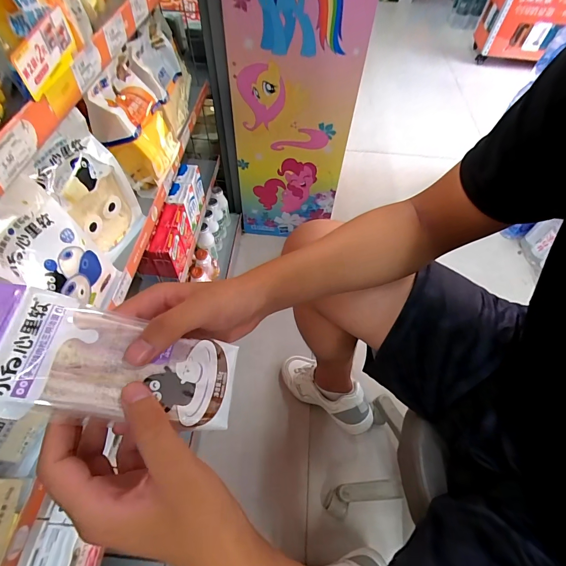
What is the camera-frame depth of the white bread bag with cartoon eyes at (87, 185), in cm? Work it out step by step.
Edges: (49, 137), (138, 231)
True span across the view ~ 17.1 cm
Apparent span = sqrt((138 - 49)**2 + (231 - 137)**2) = 129 px
Focal length ~ 320 px
Depth = focal length * true span / apparent span = 320 * 17.1 / 129 = 42.4 cm
